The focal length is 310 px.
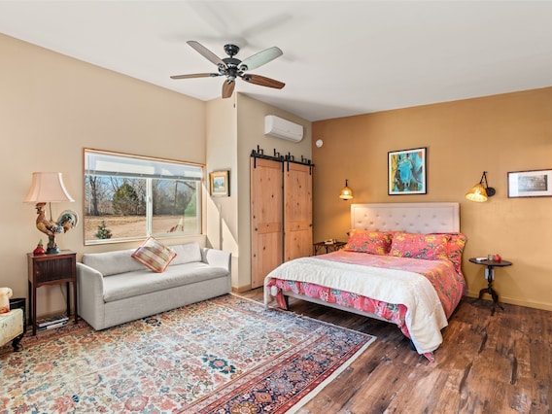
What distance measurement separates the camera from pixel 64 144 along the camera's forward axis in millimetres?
3553

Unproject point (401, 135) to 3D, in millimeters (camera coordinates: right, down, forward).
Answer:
(2090, -1192, 5283)

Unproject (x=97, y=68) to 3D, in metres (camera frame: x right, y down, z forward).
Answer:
(-2.24, -1.73, 3.80)

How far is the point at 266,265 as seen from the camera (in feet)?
17.0

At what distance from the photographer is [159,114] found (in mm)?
4498

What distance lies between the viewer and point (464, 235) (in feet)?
15.4

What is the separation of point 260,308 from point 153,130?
2.92 metres

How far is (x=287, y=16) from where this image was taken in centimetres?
269

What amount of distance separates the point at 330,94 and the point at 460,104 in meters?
1.97

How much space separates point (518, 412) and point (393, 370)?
2.60 feet

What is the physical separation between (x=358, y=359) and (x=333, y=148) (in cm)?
407

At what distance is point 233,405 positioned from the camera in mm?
2089

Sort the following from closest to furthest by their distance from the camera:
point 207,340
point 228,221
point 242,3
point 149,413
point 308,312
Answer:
point 149,413 → point 242,3 → point 207,340 → point 308,312 → point 228,221

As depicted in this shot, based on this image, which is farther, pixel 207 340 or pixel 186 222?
pixel 186 222

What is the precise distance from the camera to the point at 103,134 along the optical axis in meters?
3.89

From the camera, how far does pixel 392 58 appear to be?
3505 millimetres

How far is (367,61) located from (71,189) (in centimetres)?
378

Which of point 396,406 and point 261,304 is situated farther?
point 261,304

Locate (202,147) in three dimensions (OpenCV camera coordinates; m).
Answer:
(-1.23, -1.00, 5.13)

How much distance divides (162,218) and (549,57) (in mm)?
5179

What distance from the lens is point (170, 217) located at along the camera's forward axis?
15.9ft

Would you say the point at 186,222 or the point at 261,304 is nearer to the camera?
the point at 261,304

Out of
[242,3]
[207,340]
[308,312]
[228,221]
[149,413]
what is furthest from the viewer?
[228,221]
